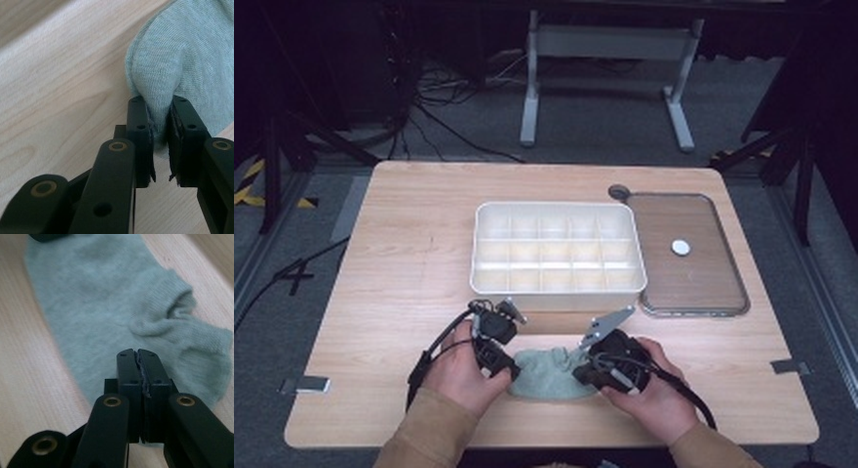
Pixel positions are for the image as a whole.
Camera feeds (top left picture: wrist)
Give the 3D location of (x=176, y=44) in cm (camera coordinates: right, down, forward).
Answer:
(2.8, -3.4, 9.7)

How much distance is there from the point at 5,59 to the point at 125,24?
2.55 inches

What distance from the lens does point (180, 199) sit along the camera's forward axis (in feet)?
0.436

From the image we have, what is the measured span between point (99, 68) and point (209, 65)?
59 millimetres

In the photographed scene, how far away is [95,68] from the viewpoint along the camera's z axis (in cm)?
11.9

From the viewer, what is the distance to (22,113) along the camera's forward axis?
0.382ft

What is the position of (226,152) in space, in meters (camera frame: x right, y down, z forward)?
(0.037, 0.012, 0.067)

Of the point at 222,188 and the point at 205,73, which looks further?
the point at 205,73

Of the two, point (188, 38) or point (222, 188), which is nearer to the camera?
point (222, 188)

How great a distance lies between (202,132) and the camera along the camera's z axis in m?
0.076

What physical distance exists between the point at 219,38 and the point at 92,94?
0.076 meters

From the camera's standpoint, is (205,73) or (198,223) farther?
(198,223)

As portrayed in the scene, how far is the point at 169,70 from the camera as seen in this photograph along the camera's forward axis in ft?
0.307

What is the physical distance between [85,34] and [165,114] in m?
0.061

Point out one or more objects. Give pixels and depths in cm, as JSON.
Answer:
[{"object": "sock", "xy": [222, 59], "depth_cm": 11.1}]

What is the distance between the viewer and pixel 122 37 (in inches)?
4.68

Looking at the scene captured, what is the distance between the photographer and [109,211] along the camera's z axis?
0.054 m

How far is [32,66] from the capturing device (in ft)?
0.377
